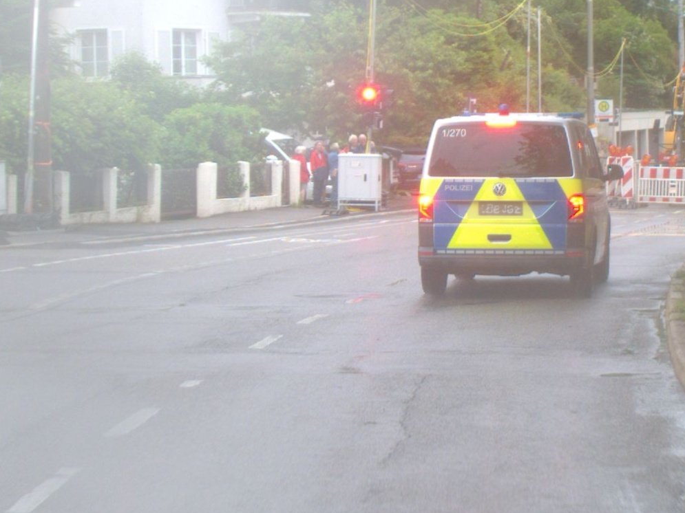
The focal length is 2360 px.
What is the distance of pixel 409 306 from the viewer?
23809 mm

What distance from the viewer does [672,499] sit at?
1060 centimetres

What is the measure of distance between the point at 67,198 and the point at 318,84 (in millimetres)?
21376

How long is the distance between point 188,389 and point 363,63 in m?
46.6

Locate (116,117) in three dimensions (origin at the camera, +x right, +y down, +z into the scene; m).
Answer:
(-4.24, -2.59, 44.11)

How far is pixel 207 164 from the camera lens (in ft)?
167

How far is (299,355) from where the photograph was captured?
18.0m

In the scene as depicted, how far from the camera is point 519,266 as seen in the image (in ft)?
80.5

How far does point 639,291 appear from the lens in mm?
26082

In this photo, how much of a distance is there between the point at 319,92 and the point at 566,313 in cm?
3958

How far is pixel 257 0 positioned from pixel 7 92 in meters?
32.9

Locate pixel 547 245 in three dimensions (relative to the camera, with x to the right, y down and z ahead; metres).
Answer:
(2.13, -0.11, 24.48)

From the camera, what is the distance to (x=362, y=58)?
61.7 metres

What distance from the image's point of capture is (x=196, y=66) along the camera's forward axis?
69.5 metres

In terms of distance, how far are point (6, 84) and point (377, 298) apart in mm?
16552

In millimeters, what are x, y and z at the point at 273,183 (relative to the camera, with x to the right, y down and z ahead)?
(-1568, -1656, 53544)

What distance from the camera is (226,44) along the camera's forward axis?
70843 mm
